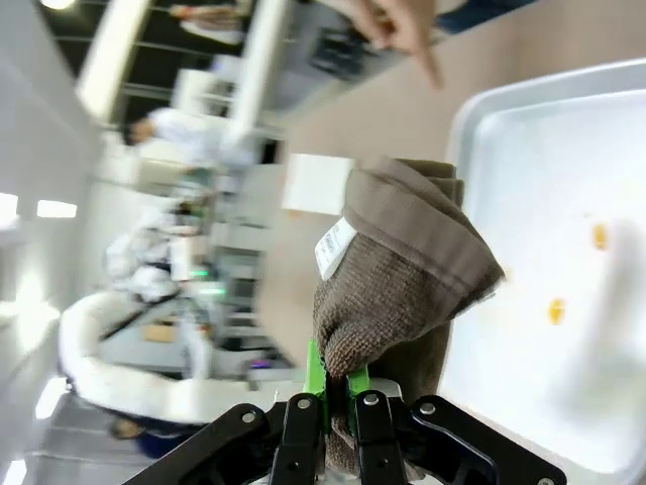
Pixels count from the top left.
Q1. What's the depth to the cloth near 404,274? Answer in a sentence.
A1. The camera is 110 millimetres from the cloth near 404,274.

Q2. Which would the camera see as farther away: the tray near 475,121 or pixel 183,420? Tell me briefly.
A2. pixel 183,420

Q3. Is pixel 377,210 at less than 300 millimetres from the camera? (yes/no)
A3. Yes

